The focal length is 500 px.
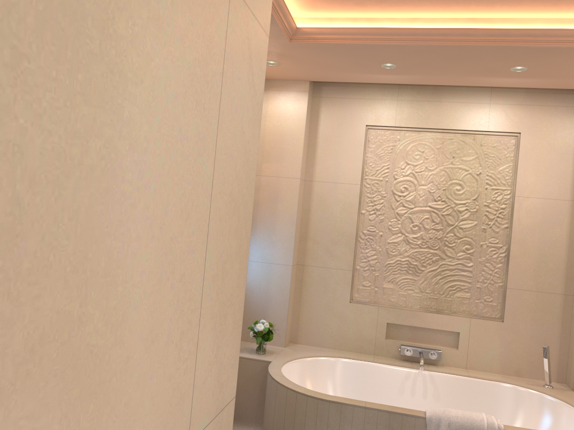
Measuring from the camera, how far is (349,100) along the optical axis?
3.72 meters

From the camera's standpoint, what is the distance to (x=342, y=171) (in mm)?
3717

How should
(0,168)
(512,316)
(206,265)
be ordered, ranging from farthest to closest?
(512,316), (206,265), (0,168)

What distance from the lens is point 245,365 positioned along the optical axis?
3293mm

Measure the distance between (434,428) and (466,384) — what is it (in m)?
0.96

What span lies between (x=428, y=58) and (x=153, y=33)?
273 cm

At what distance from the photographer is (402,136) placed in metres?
3.65

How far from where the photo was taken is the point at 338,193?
12.2 feet

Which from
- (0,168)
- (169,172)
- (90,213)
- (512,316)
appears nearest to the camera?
(0,168)

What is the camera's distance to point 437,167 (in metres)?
3.59

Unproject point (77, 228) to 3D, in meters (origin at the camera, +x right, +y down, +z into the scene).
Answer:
(-0.17, 0.01, 0.40)

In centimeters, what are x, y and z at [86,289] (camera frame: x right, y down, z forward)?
(-17, 6, 42)

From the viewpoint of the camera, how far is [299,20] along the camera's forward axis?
2882mm

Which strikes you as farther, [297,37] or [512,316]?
[512,316]

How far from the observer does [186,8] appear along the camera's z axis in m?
0.55

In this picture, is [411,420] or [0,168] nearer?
[0,168]

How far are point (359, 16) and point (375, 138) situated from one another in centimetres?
109

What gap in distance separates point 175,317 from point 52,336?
0.73 ft

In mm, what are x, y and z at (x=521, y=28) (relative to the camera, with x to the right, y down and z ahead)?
(1234, -985, 2620)

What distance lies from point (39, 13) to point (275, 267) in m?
3.36

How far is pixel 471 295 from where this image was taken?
11.6 ft

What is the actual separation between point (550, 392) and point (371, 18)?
2544mm
